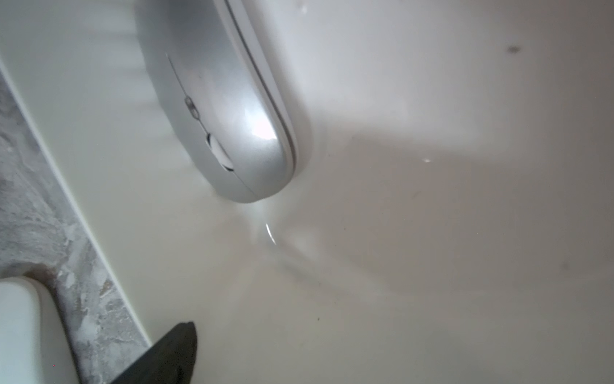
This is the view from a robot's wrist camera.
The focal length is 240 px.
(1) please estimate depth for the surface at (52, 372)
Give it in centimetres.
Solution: 15.0cm
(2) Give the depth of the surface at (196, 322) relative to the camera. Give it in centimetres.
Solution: 9.6cm
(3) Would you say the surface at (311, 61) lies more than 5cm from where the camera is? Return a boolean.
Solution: true
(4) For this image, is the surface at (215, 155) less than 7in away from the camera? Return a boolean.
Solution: true
